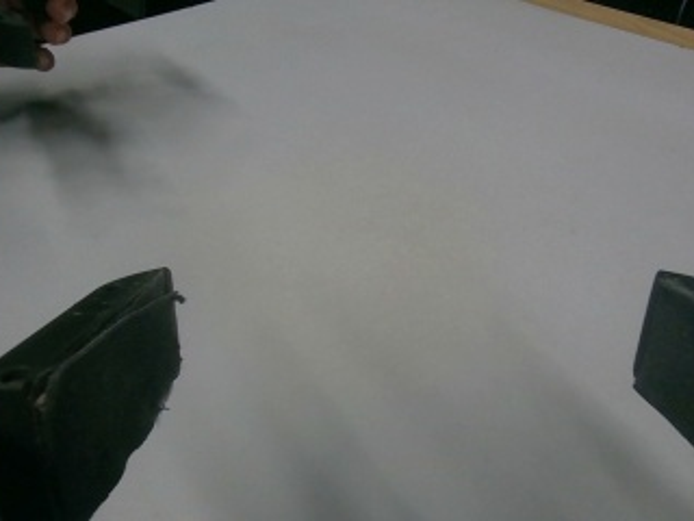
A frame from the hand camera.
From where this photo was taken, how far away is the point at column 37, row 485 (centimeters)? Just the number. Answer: 5.7
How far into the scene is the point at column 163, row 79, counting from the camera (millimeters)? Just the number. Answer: 392
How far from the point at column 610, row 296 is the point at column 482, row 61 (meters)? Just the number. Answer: 0.243
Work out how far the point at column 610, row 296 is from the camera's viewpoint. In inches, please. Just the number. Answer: 8.2
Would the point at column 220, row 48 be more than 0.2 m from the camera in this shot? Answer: Yes.
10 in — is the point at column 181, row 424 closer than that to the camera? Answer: Yes.
